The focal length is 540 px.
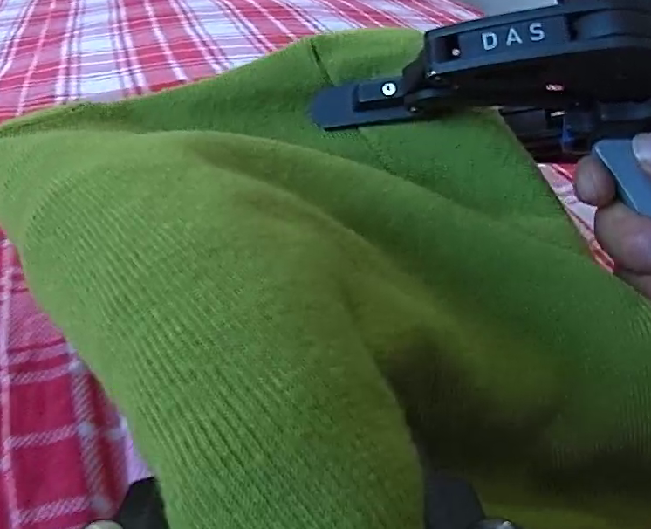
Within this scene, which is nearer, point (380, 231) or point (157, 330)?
point (157, 330)

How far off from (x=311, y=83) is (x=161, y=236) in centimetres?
11.1

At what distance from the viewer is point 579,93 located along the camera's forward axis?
0.152 metres

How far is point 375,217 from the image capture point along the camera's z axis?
15.1 cm

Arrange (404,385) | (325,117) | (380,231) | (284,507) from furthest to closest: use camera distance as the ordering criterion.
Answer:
(325,117) > (380,231) > (404,385) > (284,507)

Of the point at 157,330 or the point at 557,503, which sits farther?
the point at 557,503

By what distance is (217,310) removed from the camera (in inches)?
3.76

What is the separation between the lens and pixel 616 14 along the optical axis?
123 millimetres

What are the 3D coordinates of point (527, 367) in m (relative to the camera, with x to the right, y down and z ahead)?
(0.057, 0.028, 0.141)

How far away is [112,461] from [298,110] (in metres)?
0.141

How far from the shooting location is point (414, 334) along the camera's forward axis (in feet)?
0.414

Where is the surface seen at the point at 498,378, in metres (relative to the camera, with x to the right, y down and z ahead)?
(0.047, 0.030, 0.137)

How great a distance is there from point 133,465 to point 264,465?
3.96 inches

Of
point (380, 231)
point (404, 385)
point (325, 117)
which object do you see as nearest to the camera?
point (404, 385)

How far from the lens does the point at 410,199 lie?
0.155 meters

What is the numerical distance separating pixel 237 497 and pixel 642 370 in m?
0.127

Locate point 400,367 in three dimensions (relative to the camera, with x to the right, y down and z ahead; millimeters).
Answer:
(17, 24, 121)

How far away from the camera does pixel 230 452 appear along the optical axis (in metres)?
0.081

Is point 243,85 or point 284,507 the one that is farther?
point 243,85

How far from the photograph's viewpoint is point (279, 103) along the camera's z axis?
0.643 feet

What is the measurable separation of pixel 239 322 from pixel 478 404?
73mm

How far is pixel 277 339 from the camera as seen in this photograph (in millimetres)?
92

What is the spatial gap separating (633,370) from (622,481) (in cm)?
3.5
